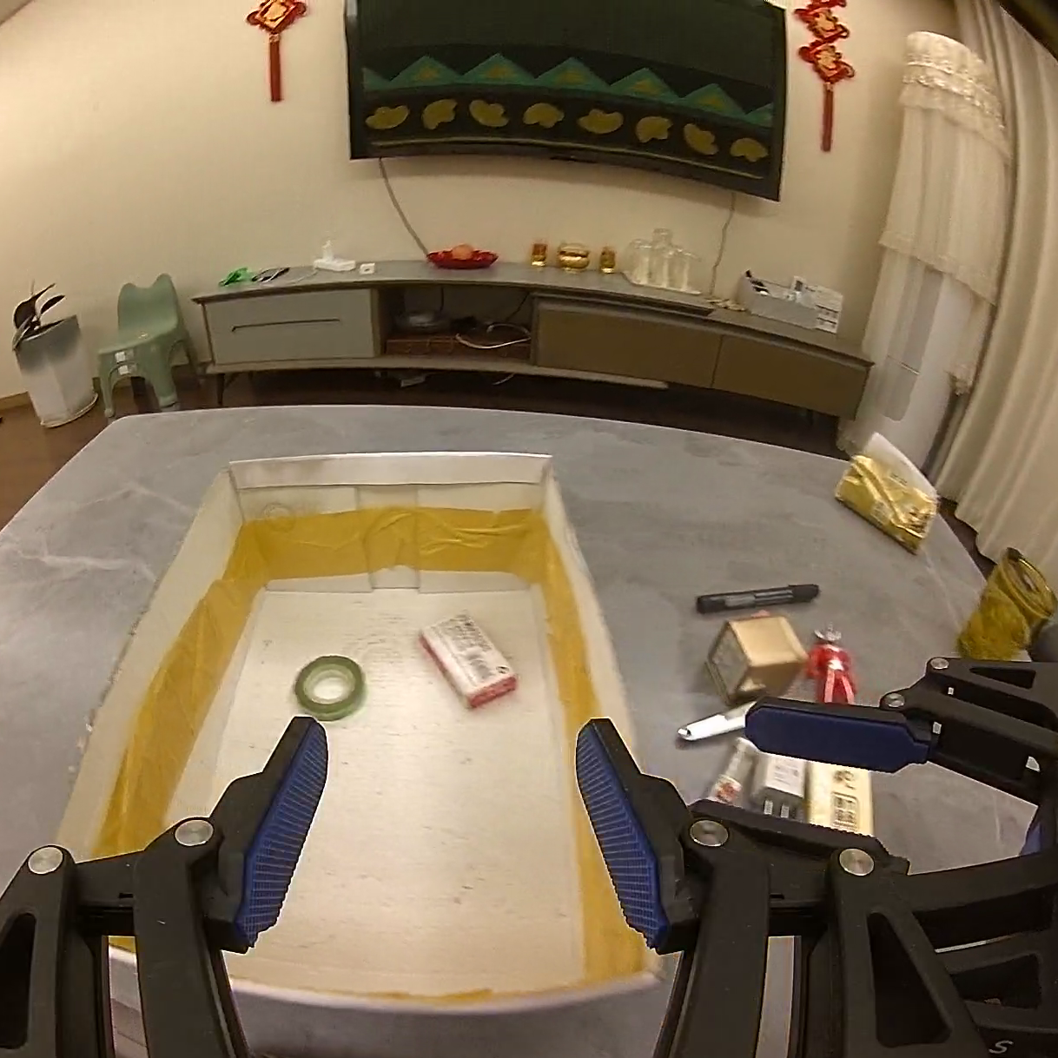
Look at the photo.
Operator: To move the tape roll farther from the middle of the picture, which way would it have to go, right or left?
Robot: left
Operator: Facing the same way as the lens, would the tape roll be off to your right or left?
Robot: left
